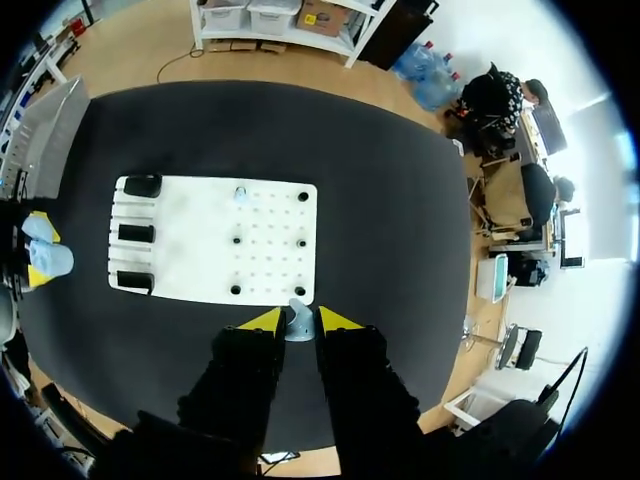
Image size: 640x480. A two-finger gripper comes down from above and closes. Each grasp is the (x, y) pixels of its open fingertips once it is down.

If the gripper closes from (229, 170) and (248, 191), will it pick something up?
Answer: No

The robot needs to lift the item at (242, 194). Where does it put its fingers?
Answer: [[228, 198], [255, 198]]

